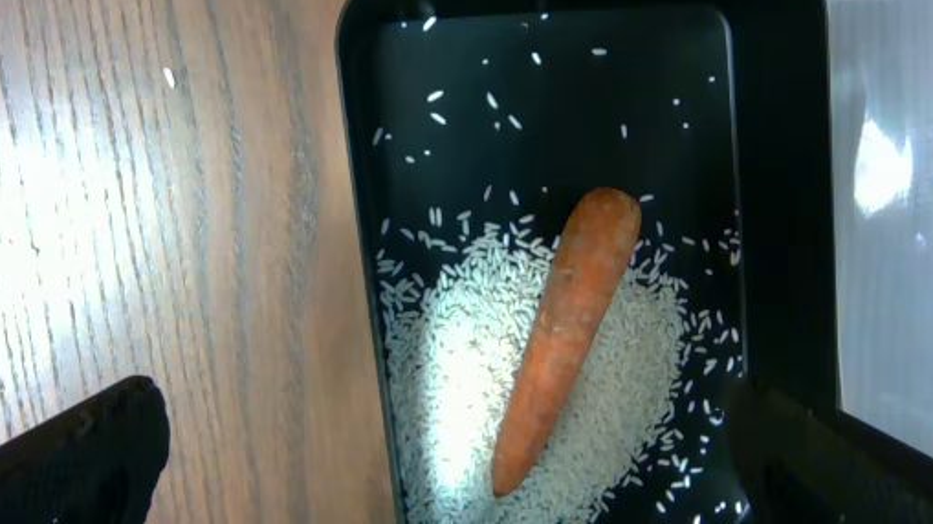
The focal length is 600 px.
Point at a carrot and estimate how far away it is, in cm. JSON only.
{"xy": [602, 233], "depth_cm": 22.2}
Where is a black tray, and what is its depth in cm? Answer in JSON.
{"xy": [706, 22], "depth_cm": 25.6}
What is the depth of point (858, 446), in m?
0.068
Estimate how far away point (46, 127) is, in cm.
20.2
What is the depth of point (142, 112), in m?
0.209
